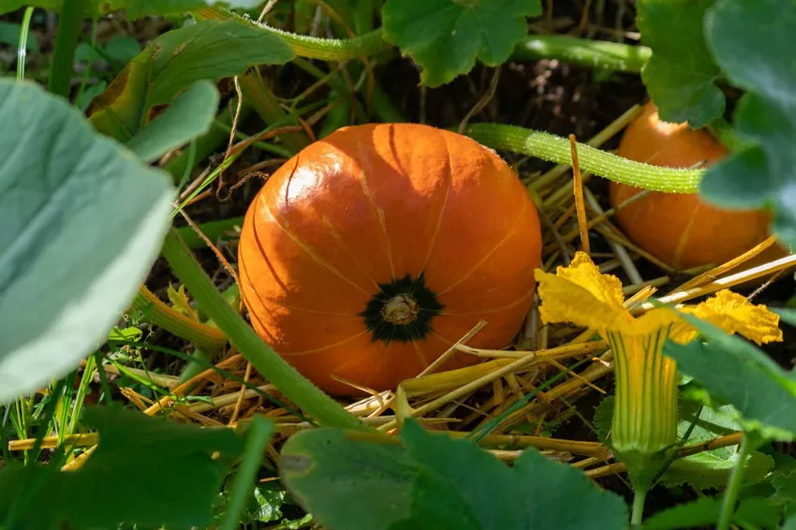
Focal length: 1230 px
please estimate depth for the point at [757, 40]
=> 64.7 centimeters
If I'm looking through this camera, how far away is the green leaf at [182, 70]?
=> 85.7 centimeters
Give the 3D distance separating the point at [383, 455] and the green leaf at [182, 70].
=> 30.3 centimeters
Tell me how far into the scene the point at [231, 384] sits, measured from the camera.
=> 104.3 centimeters
